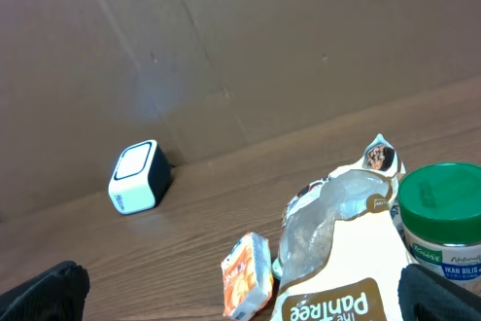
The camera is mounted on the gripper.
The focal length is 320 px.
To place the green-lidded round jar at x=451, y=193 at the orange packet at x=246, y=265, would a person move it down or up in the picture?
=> down
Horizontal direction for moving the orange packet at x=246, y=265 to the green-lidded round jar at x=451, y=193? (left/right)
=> right
